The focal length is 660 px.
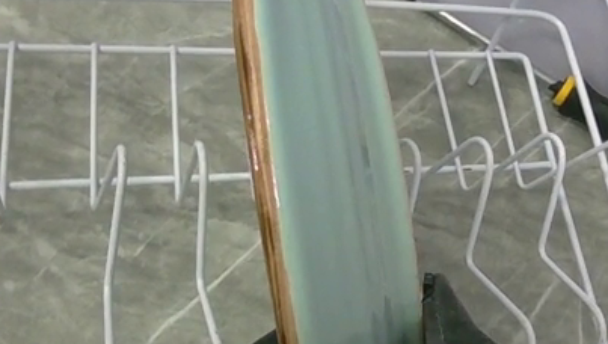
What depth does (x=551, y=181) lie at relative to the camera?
1.050 ft

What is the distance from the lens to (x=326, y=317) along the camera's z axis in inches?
3.46

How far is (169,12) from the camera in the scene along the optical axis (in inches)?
13.00

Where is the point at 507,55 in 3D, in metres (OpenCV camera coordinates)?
(0.103, -0.060, 0.324)

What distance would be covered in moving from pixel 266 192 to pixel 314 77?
0.058ft

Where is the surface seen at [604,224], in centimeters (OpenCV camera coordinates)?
(15.2, 2.6, 31.3)

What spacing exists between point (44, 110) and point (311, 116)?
0.239m

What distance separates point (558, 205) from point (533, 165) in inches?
1.00

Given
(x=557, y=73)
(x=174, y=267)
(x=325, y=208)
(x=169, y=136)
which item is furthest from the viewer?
(x=557, y=73)

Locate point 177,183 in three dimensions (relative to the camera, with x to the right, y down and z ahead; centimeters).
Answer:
(-5.3, 0.5, 29.2)

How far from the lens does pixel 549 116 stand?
0.333 m

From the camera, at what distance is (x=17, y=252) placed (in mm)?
276

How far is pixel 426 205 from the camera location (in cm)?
30.6

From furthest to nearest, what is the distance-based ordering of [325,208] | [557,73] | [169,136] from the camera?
[557,73], [169,136], [325,208]

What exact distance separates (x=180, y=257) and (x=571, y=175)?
0.195 meters

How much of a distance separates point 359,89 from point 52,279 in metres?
0.206

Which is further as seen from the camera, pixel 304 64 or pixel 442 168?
pixel 442 168

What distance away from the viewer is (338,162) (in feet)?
0.307

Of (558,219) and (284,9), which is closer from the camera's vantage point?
(284,9)

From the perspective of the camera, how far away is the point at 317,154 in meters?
0.091

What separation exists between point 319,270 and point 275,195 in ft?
0.038

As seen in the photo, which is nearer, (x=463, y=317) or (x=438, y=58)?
(x=463, y=317)

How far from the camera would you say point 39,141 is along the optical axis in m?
0.296
